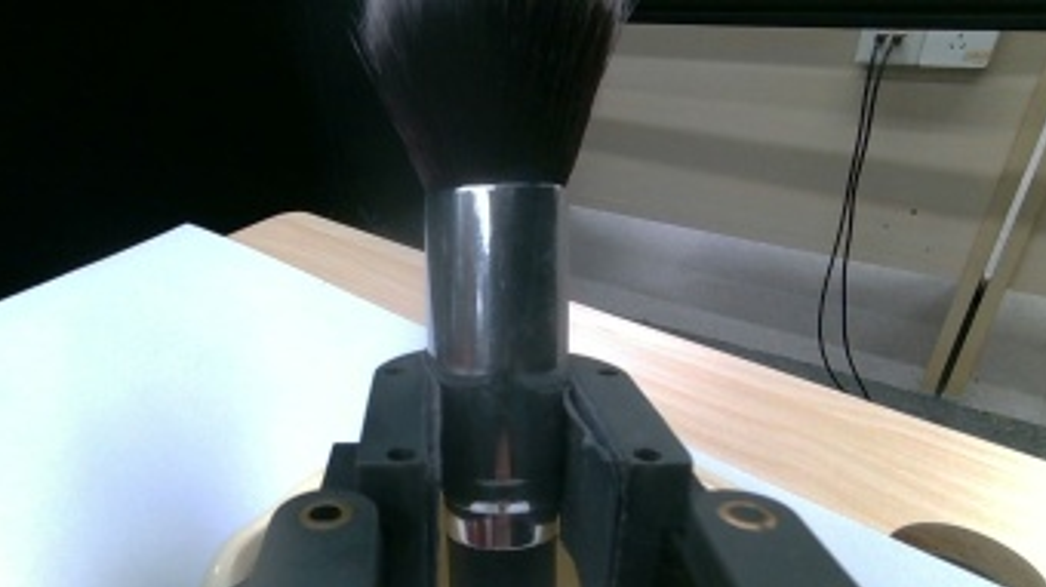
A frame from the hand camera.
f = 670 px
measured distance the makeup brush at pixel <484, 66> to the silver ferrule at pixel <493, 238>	2.1 centimetres
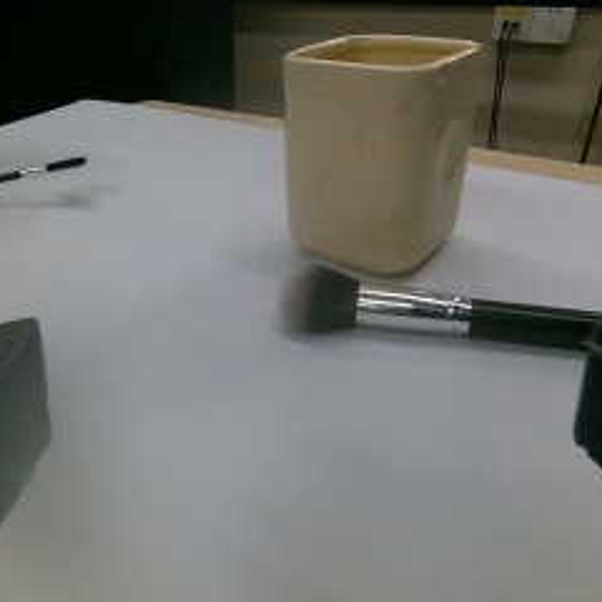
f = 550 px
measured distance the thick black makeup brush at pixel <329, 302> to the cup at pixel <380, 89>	9.7 centimetres
